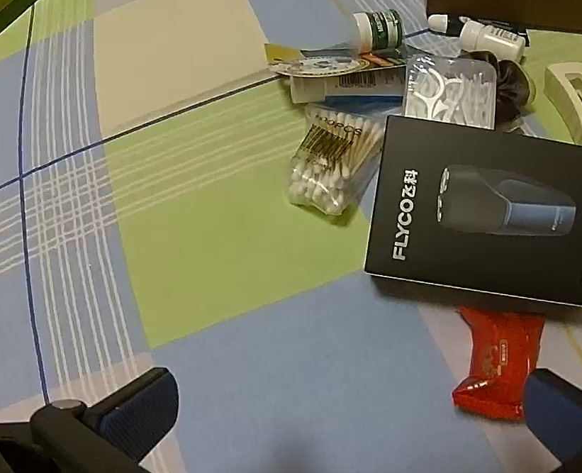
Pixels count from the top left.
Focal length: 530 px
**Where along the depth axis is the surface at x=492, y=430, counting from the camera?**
The camera is 239 mm from the surface at x=492, y=430.

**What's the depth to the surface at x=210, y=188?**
Estimated at 338 mm.

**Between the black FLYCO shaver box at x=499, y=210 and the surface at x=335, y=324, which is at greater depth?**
Probably the surface at x=335, y=324.

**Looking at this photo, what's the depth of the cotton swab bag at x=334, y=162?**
About 302 mm from the camera.

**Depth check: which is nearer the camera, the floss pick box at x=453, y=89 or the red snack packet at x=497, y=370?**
The red snack packet sits closer.

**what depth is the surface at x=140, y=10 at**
It's 448 mm away.

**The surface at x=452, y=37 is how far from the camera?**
Close to 388 mm.

